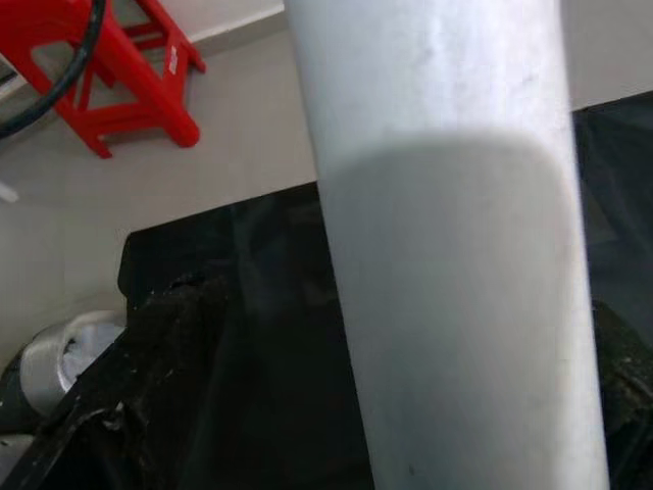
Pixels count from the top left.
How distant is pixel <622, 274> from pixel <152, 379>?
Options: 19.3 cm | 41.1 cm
19.3 cm
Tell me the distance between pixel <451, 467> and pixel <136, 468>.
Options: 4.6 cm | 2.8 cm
4.6 cm
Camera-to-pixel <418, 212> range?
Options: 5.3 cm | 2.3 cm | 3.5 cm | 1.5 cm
5.3 cm
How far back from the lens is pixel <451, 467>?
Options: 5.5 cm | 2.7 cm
5.5 cm
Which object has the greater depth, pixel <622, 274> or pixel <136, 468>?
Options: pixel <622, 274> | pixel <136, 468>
pixel <622, 274>
